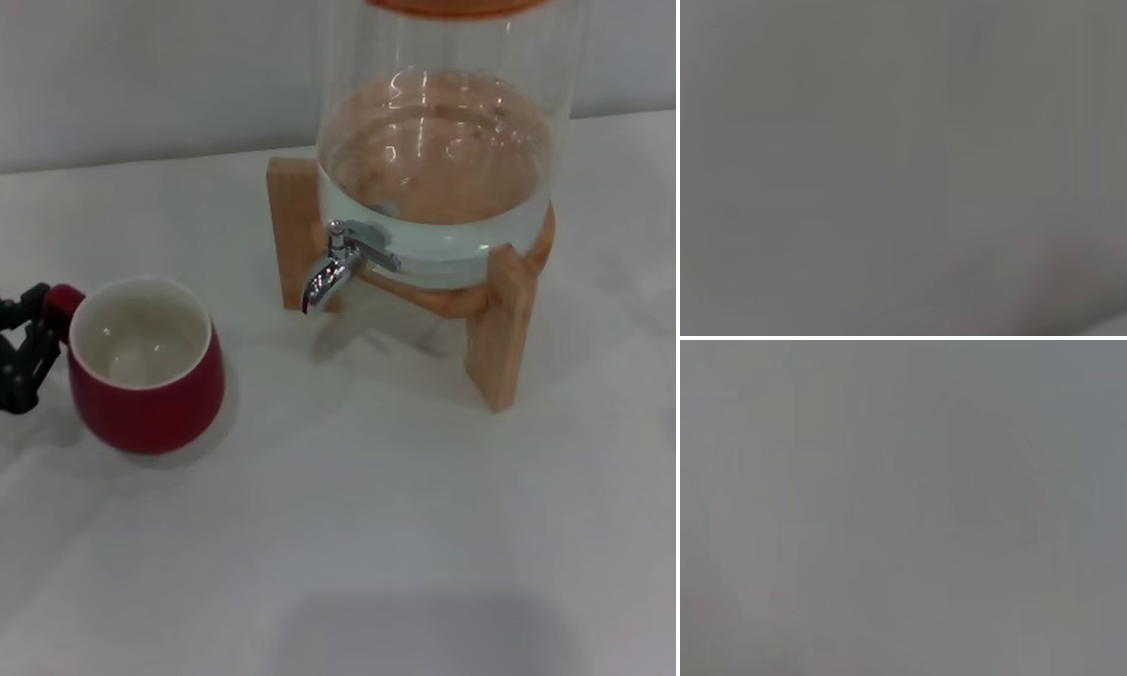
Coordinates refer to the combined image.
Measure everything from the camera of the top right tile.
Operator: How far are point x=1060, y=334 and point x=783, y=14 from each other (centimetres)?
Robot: 23.9cm.
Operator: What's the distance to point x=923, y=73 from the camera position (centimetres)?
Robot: 44.5cm.
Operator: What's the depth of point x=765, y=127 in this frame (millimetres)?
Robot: 402mm.
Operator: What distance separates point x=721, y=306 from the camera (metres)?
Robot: 0.408m.
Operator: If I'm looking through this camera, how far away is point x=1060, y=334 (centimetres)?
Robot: 53.6cm.
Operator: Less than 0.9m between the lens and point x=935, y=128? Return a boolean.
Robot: True
